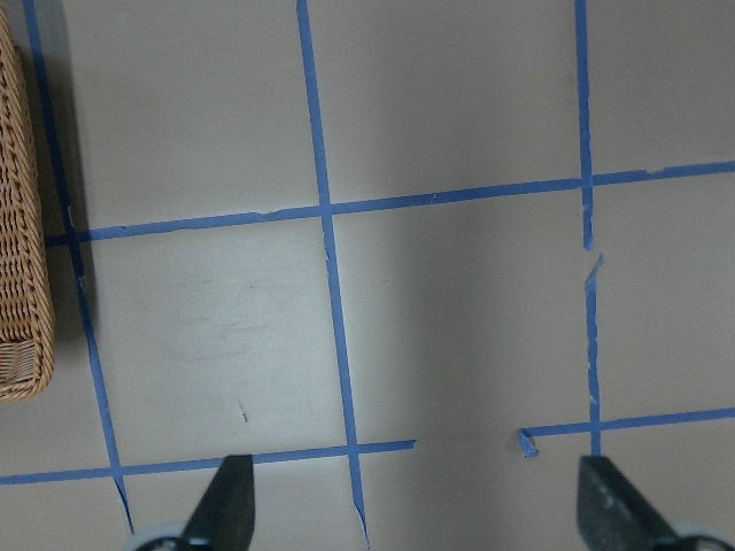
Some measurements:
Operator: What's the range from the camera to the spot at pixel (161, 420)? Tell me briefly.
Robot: The depth of the spot at pixel (161, 420) is 21.0 in.
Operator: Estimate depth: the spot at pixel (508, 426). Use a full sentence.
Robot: The spot at pixel (508, 426) lies at roughly 20.8 in from the camera.
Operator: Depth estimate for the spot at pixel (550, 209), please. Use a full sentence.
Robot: The spot at pixel (550, 209) has a depth from the camera of 19.4 in.
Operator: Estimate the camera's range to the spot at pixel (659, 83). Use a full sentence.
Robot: The spot at pixel (659, 83) appears at a camera distance of 18.6 in.
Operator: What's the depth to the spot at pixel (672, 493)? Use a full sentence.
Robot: The spot at pixel (672, 493) lies at roughly 21.2 in from the camera.
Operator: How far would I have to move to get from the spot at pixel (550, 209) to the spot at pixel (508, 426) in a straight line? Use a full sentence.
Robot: The spot at pixel (550, 209) and the spot at pixel (508, 426) sit about 8.5 in from each other.
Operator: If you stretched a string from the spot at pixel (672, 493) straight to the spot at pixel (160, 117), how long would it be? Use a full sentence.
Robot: Between the spot at pixel (672, 493) and the spot at pixel (160, 117), the distance is 24.4 in.
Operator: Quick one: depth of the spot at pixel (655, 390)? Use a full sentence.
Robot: In this image, the depth of the spot at pixel (655, 390) is roughly 20.5 in.
